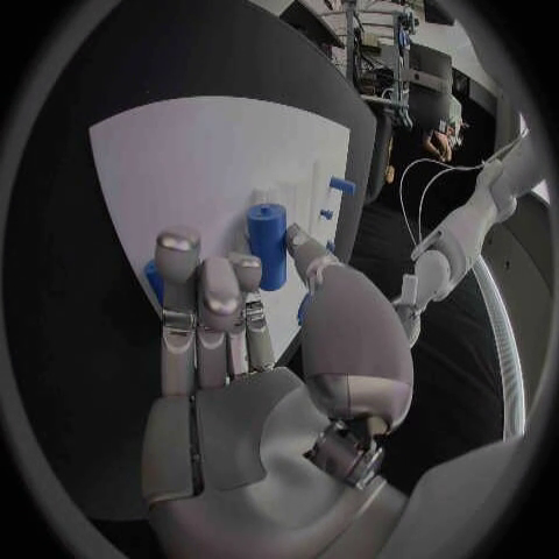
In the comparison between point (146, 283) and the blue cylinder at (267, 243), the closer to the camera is point (146, 283).
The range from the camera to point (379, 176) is forty-five inches.
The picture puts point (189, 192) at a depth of four inches.
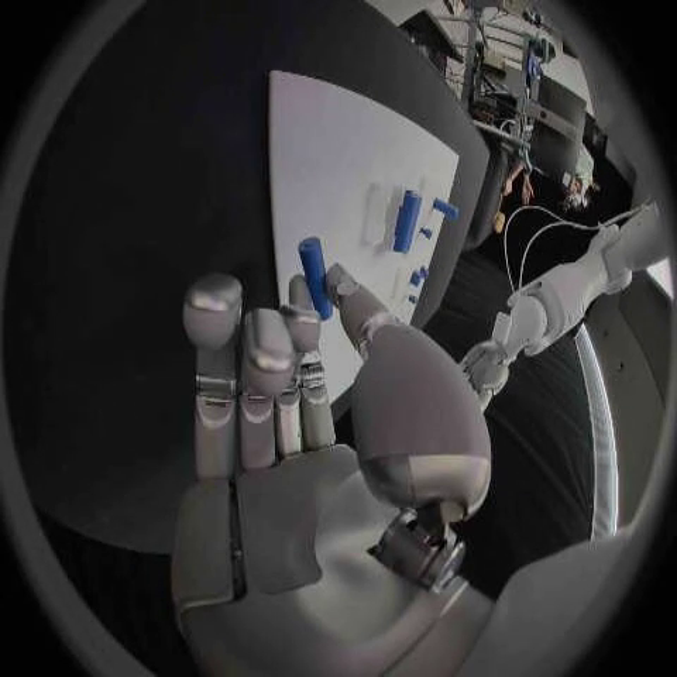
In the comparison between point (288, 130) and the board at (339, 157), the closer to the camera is point (288, 130).
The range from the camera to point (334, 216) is six inches.
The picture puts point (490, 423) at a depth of thirty-four inches.
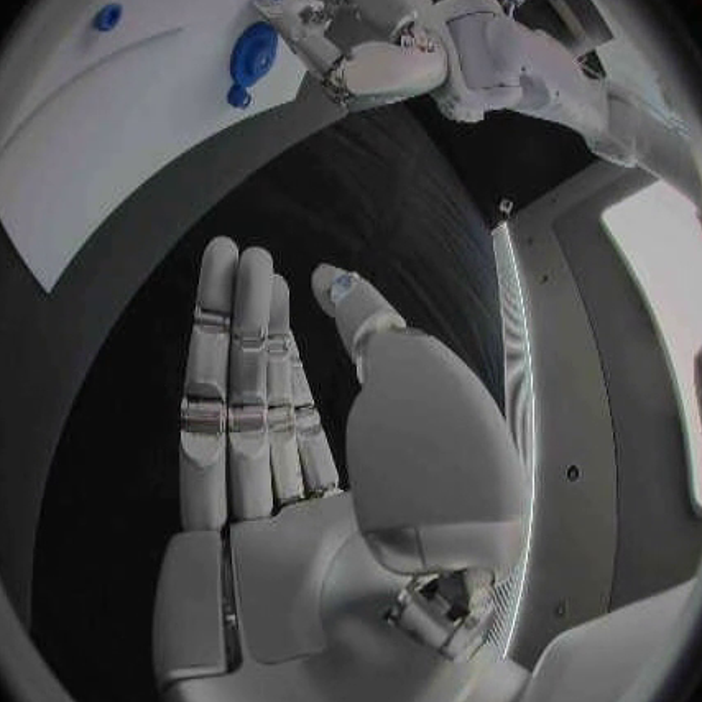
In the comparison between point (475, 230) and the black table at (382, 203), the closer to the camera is the black table at (382, 203).
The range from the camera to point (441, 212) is sixty-six inches.
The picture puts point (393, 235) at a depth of forty-six inches.
